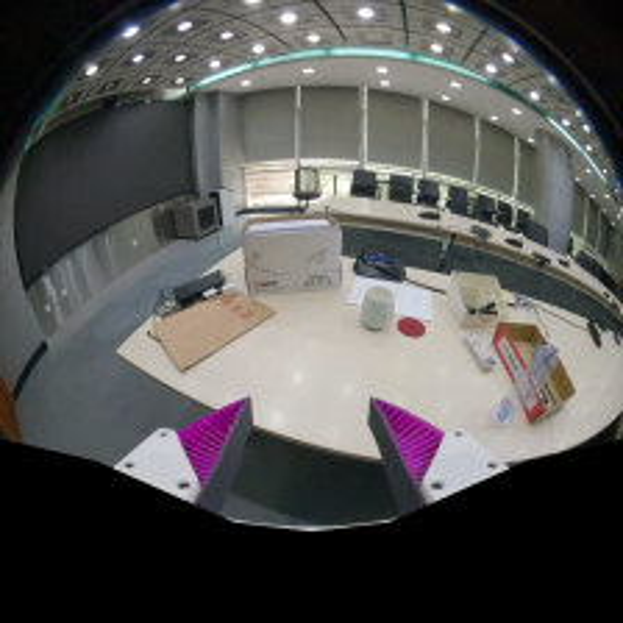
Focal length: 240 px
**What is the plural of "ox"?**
Oxen.

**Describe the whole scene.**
A wide fisheye view shows a meeting room with long pale tables, rows of black chairs and many ceiling lights. The nearest table holds boxes, a large brown envelope, papers and other small items. Two gripper fingers with purple ridged inner faces reach in from the bottom.

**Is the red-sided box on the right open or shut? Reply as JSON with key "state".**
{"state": "open"}

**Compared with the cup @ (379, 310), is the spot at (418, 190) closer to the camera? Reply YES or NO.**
NO

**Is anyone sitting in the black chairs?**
No, they're empty.

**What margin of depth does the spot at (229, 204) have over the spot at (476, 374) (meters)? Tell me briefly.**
3.58 m, approximately.

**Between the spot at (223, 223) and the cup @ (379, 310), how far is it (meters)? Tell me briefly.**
Around 4.26 m.

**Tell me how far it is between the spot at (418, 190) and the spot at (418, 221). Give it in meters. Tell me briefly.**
~3.39 m

